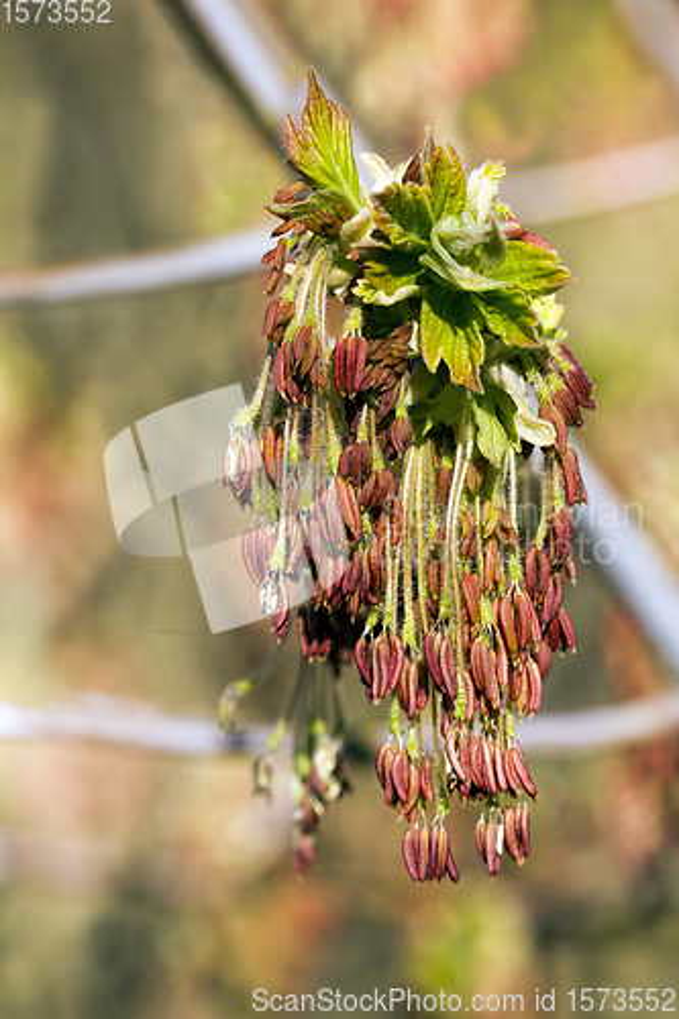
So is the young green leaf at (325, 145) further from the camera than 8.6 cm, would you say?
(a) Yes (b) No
b
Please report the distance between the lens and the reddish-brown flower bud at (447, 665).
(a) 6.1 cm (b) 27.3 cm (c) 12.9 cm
a
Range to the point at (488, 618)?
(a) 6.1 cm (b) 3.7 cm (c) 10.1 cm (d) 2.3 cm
a
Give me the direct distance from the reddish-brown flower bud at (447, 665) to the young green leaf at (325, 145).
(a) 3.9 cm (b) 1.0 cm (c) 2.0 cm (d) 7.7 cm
a
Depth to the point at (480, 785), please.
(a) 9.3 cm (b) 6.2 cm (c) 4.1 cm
b
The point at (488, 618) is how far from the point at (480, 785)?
1.3 cm
